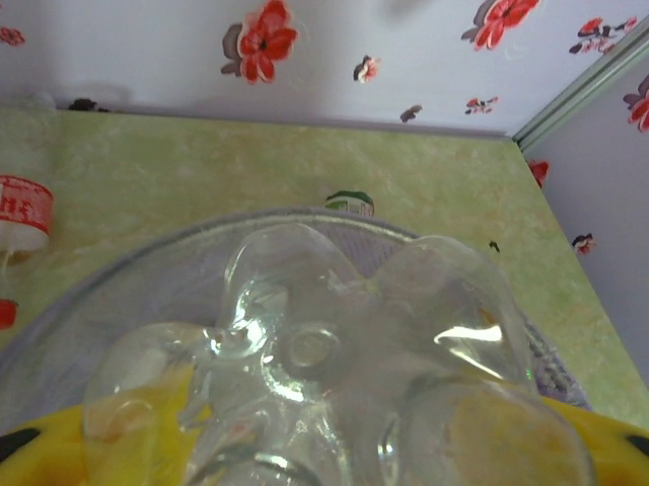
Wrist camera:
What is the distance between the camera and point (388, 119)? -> 67.8 centimeters
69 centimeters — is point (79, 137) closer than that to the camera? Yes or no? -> Yes
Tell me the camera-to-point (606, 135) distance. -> 71.2 centimeters
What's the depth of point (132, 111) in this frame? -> 51.8 centimeters
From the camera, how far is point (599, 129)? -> 72.2 centimeters
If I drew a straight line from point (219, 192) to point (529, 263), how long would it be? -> 50.2 centimeters
